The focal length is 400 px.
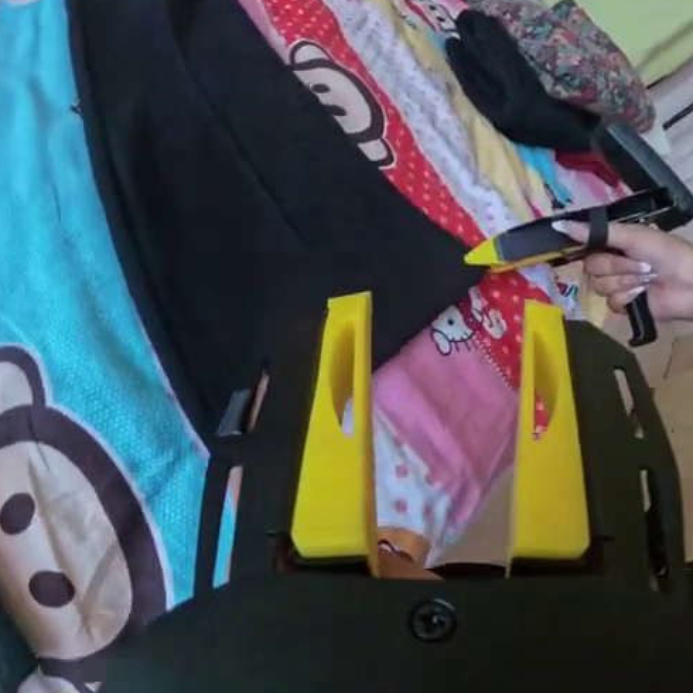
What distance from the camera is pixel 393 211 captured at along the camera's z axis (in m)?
0.504

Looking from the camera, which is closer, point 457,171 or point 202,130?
point 202,130

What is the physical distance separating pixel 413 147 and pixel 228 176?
33.3 centimetres

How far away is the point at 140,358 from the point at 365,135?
0.441 metres

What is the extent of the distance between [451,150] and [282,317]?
1.542 ft

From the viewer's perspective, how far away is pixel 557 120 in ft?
2.348

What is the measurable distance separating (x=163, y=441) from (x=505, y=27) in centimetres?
100.6

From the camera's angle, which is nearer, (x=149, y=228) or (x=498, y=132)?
(x=149, y=228)

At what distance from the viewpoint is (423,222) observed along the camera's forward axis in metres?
0.520

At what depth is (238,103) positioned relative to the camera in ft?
1.455

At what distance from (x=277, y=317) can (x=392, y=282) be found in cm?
14.3

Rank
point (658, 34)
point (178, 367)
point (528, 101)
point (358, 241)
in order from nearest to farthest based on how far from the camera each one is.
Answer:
point (178, 367), point (358, 241), point (528, 101), point (658, 34)

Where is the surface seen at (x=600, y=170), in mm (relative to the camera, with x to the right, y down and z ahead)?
(699, -503, 895)

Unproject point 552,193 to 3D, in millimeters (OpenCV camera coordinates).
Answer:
(447, -344, 759)

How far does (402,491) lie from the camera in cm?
35.8

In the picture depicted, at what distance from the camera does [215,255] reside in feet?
1.215

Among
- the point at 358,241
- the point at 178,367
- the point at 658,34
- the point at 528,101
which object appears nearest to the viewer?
the point at 178,367

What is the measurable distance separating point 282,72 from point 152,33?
7.74 inches

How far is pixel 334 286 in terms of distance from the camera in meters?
0.419

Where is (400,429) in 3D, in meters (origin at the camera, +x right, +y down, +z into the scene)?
(0.050, 0.080, 0.380)

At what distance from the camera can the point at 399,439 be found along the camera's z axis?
376mm

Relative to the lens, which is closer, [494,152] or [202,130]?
[202,130]

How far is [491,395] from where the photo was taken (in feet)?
1.443
